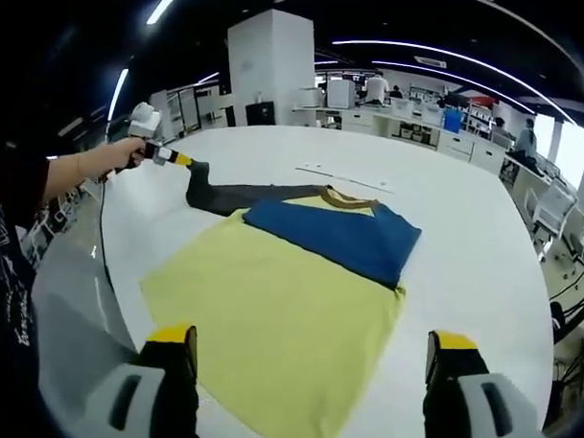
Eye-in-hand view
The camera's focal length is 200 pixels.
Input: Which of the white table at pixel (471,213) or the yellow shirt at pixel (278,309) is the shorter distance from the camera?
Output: The yellow shirt
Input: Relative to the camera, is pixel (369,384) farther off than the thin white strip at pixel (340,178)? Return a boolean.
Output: False
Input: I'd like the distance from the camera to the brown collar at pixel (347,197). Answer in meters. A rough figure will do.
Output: 0.42 meters
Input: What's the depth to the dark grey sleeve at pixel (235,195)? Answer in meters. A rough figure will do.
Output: 0.47 meters
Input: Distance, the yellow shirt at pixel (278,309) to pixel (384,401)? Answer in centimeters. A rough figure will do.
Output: 16 centimeters
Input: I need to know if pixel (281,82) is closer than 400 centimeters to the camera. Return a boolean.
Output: True
